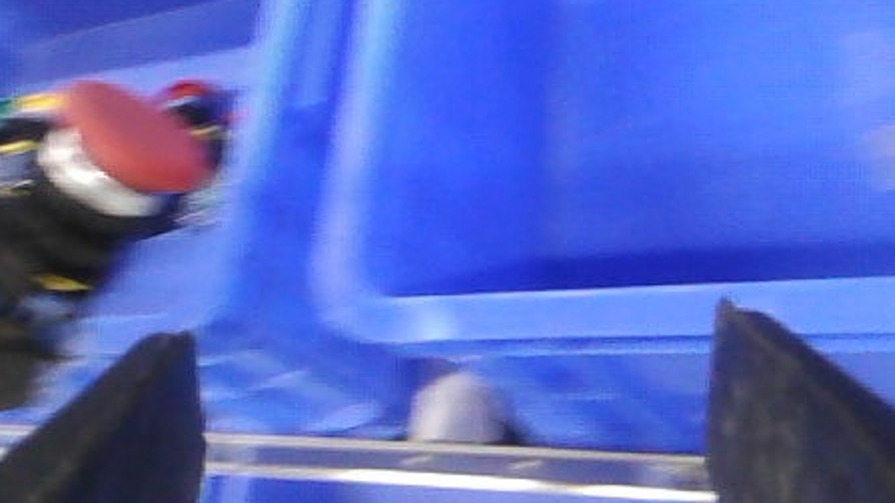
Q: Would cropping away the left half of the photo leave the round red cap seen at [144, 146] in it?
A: no
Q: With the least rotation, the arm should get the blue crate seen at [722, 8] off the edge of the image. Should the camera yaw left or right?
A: left
